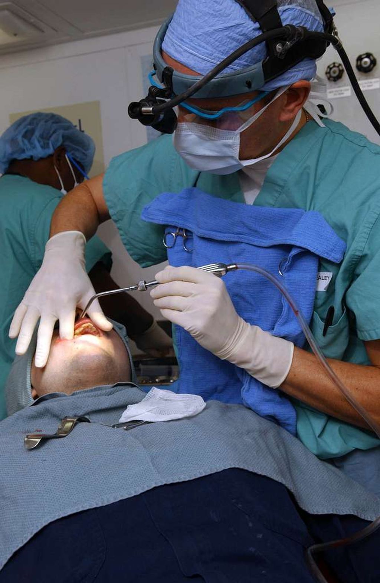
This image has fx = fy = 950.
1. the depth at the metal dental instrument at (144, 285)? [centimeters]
roughly 124.4 centimeters
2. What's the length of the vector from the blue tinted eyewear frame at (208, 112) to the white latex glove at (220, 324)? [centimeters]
roughly 26.4 centimeters
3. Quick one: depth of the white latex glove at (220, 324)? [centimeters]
roughly 119.7 centimeters
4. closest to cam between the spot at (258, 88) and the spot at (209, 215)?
the spot at (258, 88)
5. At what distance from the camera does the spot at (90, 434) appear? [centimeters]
roughly 119.0 centimeters
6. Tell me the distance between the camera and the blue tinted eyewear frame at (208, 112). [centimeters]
roughly 115.2 centimeters
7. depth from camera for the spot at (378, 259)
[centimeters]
roughly 114.7 centimeters
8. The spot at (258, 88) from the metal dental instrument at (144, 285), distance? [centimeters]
roughly 29.8 centimeters
